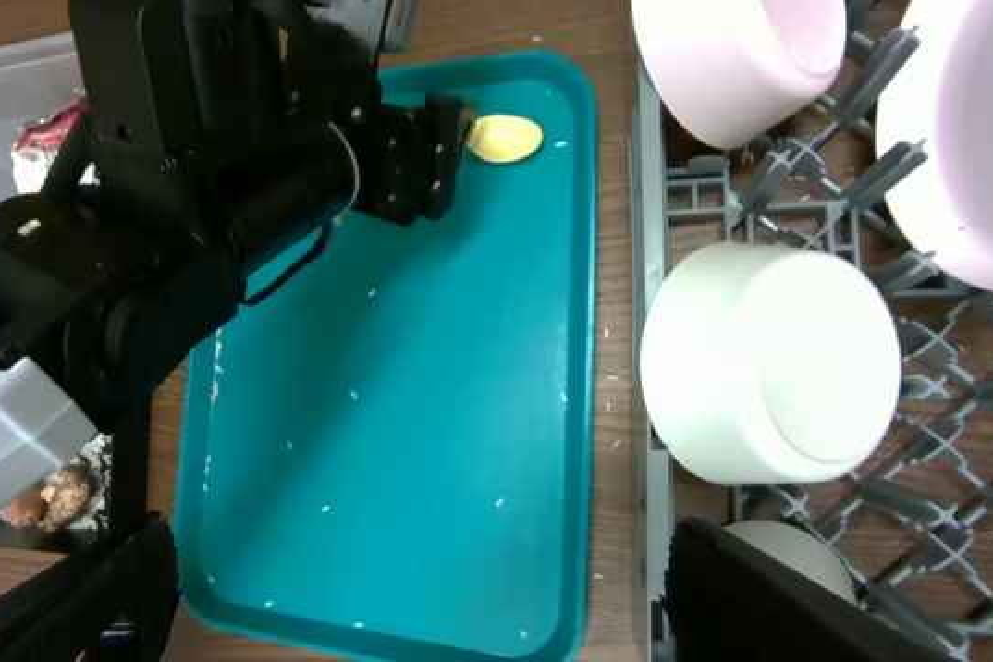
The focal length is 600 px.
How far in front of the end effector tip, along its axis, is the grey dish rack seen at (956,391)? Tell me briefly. About 0.203 m, forward only.
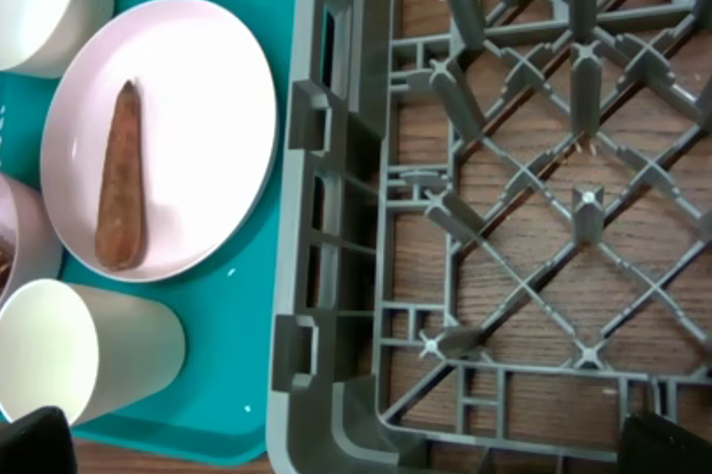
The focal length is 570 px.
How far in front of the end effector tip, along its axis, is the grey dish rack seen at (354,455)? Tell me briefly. About 0.110 m, forward only.
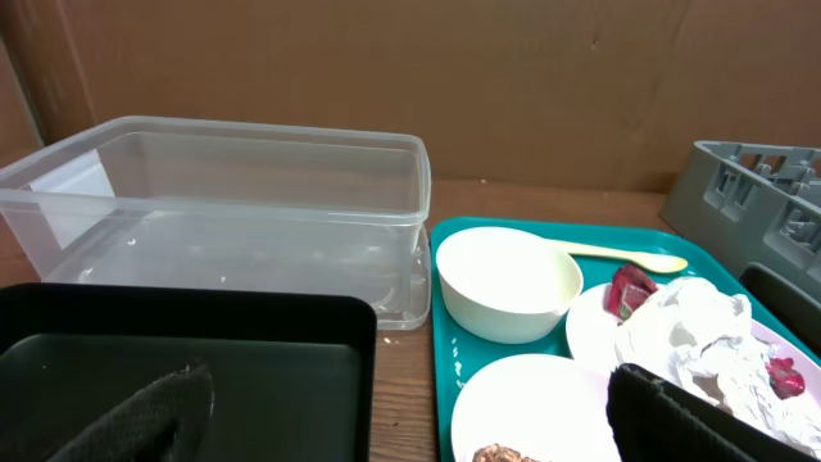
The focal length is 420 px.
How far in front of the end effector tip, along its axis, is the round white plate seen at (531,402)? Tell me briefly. About 0.114 m, forward only.
